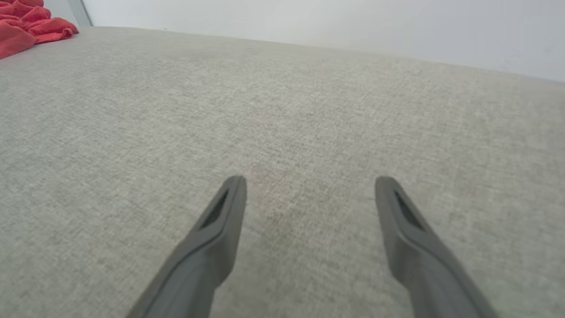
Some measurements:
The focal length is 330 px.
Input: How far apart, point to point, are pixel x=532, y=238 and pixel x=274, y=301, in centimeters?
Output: Straight line: 8.4 centimeters.
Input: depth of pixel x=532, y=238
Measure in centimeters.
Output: That's 9.7 centimeters.
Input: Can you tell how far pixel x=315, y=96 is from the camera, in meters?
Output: Its depth is about 0.189 meters.
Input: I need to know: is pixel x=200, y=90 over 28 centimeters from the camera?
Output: no
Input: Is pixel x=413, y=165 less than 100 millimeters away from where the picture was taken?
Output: no
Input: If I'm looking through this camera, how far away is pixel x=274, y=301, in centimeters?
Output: I'd say 9.1 centimeters.
